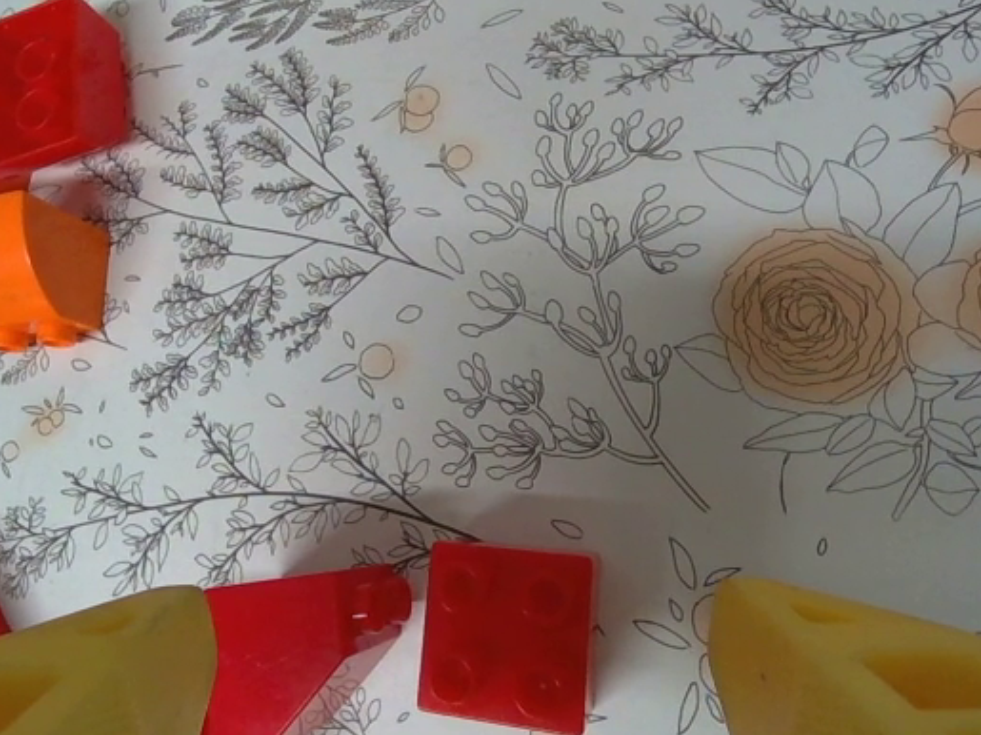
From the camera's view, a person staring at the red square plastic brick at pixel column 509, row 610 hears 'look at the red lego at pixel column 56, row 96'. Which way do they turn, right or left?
Left
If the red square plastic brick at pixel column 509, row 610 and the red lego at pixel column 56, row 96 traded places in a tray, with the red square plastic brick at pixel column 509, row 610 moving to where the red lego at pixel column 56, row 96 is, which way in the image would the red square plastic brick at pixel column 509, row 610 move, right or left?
Left
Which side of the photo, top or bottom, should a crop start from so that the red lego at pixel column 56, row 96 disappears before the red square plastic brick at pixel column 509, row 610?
Top
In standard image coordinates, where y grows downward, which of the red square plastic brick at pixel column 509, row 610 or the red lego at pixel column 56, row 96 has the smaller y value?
The red lego
